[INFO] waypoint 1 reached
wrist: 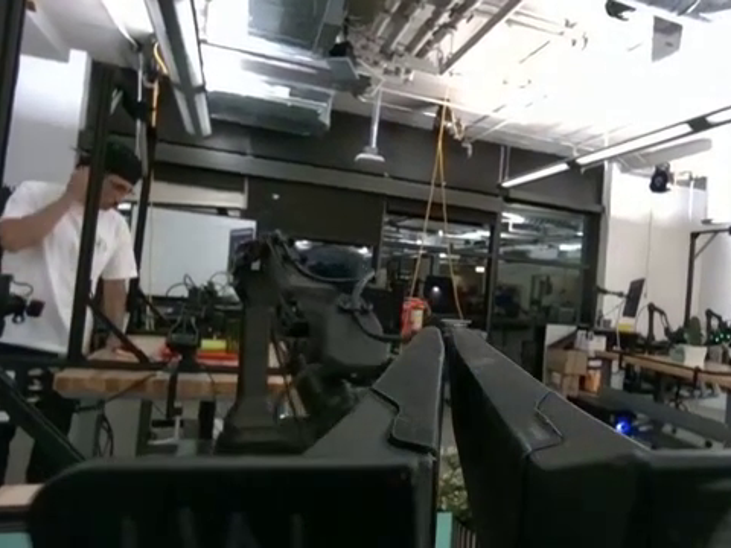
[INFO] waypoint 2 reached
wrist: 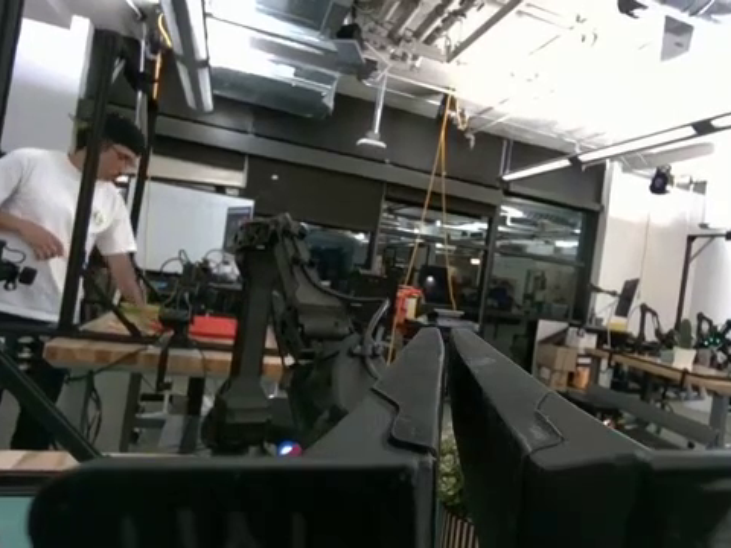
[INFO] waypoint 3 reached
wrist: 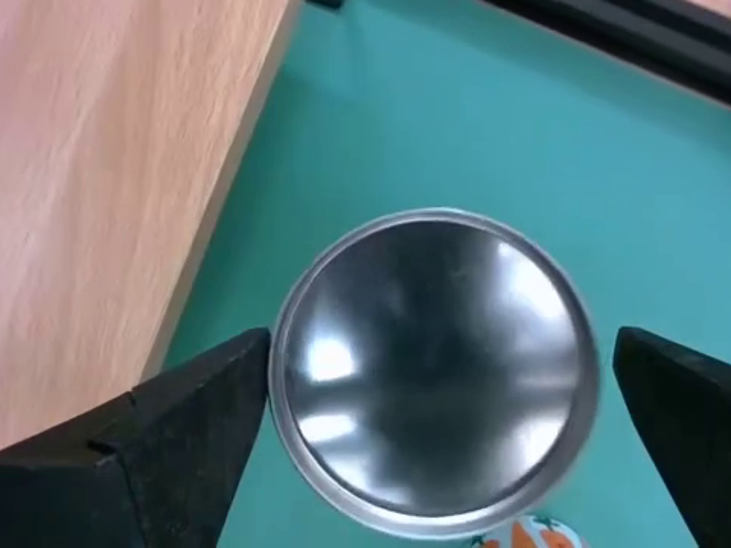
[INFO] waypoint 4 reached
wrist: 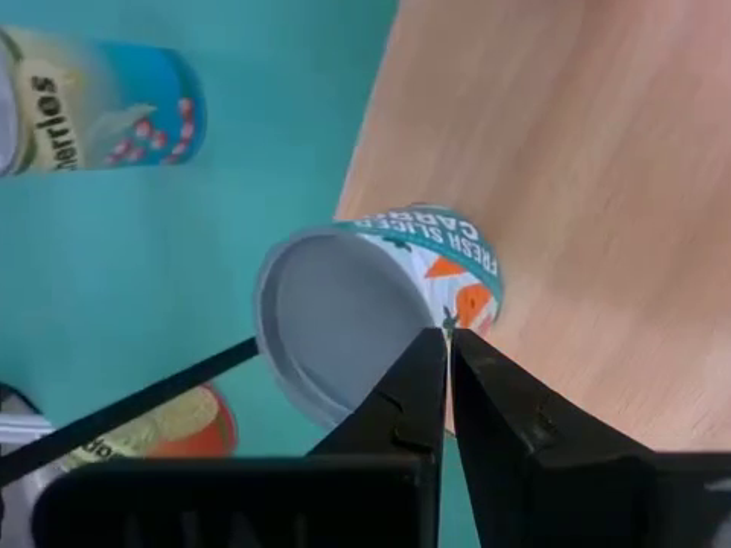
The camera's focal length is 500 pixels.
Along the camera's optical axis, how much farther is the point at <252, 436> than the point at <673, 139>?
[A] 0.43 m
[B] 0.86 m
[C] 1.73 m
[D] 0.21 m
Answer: D
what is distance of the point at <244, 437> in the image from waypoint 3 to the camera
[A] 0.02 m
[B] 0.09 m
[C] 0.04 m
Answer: B
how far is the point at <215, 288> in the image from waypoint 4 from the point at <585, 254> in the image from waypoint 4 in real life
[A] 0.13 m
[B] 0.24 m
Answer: B
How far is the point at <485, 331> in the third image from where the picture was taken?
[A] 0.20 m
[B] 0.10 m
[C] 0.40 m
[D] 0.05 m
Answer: B
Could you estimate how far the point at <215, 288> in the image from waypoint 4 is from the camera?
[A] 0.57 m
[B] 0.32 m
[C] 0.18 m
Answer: B
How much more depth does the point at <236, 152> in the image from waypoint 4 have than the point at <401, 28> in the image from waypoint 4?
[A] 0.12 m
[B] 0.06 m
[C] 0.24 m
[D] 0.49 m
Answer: A
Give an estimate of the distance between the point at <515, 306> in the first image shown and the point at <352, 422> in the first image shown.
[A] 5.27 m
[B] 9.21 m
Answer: A
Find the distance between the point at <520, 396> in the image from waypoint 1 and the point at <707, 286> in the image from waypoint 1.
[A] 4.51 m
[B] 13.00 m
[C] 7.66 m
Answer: A
